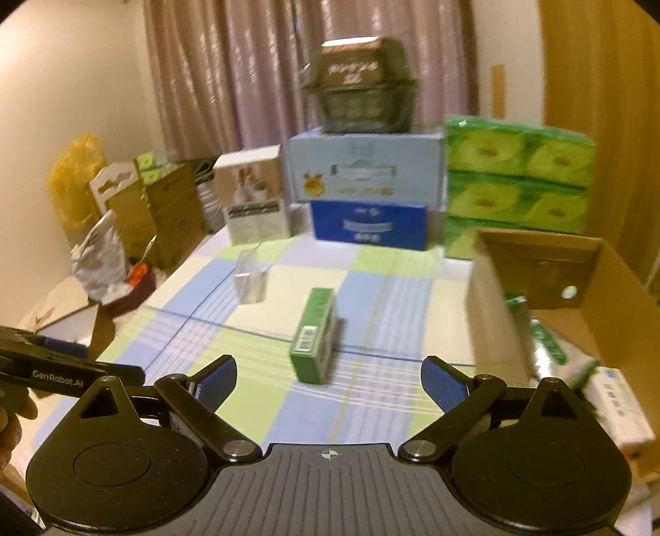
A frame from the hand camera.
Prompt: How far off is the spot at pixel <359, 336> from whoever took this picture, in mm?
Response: About 408 mm.

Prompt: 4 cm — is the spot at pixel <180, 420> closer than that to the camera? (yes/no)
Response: No.

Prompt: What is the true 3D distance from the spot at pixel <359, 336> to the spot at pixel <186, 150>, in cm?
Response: About 184.5 cm.

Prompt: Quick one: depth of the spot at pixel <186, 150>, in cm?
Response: About 168.9 cm.

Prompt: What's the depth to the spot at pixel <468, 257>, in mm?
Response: About 514 mm.

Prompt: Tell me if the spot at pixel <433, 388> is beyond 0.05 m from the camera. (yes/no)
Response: Yes.

